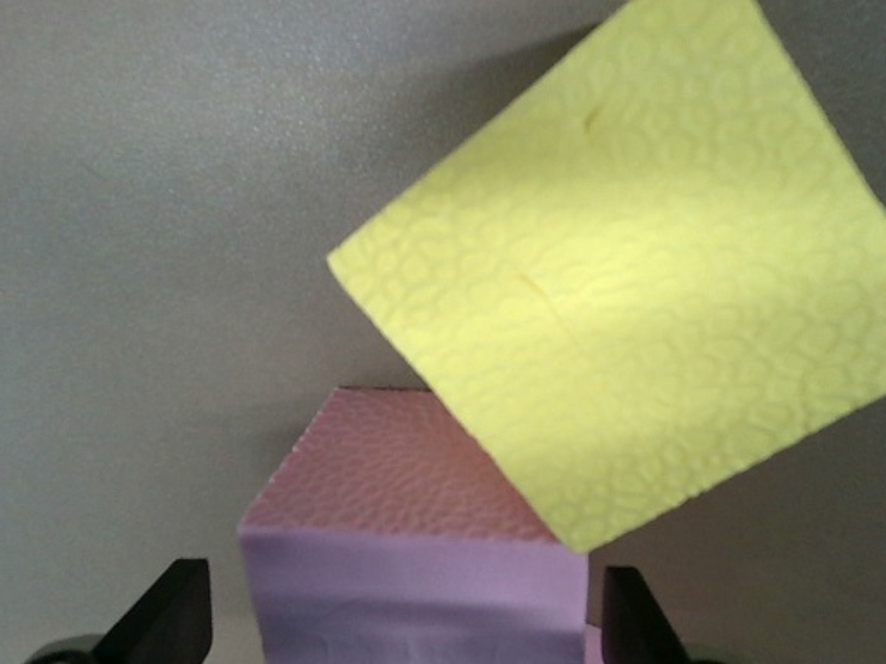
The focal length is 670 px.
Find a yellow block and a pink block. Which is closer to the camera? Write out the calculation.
Yellow block: at (652, 279), depth ≈ 8.4 cm
Pink block: at (418, 602), depth ≈ 11.3 cm
Depths: 8.4 < 11.3
Closer: yellow block
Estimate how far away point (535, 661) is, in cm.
11.4
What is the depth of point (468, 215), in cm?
8.5
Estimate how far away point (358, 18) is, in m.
0.137
